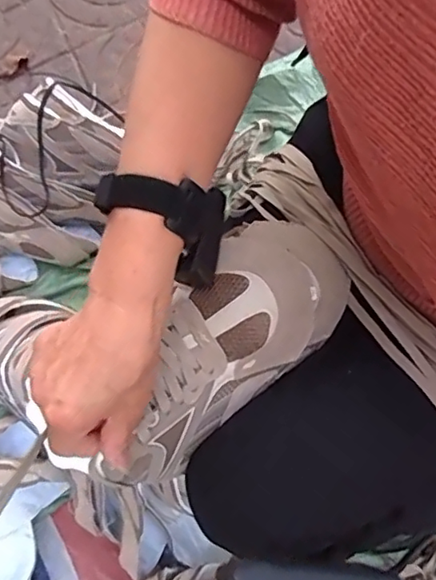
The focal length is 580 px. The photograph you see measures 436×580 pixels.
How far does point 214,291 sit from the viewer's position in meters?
0.427

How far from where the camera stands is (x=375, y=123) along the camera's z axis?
267mm

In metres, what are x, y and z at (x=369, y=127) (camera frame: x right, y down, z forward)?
(0.073, -0.077, 0.274)

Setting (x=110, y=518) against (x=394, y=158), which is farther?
(x=110, y=518)

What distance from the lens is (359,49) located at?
24.6cm

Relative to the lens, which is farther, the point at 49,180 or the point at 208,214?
the point at 49,180

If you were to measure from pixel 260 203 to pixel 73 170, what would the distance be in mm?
435

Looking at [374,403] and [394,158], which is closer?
[394,158]

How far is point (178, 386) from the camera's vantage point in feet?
1.392

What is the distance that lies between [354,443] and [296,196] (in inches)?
8.41

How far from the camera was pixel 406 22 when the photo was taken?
8.76 inches

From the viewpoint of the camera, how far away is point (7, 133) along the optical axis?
826mm

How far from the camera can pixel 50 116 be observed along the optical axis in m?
0.793

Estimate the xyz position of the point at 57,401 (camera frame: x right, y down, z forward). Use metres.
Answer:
(-0.097, 0.069, 0.358)

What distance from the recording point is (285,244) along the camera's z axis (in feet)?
1.427

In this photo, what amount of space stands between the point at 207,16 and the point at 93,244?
567 mm

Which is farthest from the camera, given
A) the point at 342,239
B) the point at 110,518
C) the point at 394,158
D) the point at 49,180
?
the point at 49,180

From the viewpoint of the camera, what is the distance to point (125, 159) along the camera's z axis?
374mm

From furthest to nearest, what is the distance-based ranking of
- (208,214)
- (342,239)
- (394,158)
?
(342,239) > (208,214) > (394,158)

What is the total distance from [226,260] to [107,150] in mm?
449

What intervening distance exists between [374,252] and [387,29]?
22.1 centimetres

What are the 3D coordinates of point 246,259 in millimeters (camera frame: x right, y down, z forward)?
(22, -22, 426)

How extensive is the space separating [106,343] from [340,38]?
8.44 inches
